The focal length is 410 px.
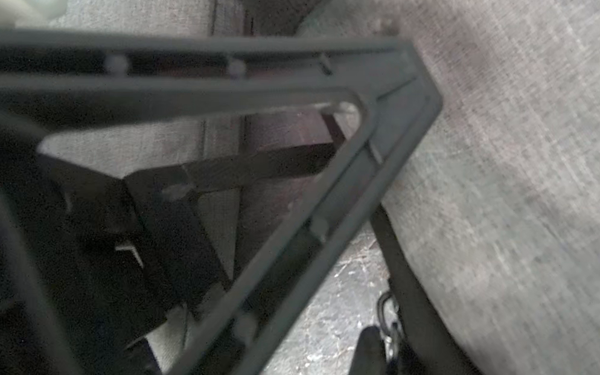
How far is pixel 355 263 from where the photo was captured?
0.533 ft

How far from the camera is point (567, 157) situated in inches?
2.57

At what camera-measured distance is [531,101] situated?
0.068m

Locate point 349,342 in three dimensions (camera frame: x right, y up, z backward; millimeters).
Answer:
(20, -54, -162)

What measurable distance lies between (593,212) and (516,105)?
2.3cm

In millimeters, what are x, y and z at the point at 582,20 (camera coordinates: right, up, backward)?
(53, 29, -64)

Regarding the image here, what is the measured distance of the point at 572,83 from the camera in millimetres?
65

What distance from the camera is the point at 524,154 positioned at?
70 millimetres

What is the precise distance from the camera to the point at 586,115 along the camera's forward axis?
2.49 inches

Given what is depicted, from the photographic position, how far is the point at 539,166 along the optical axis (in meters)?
0.068

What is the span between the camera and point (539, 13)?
0.222 ft

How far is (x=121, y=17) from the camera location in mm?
207

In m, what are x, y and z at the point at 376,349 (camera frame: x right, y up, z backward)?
(0.016, -0.030, -0.085)
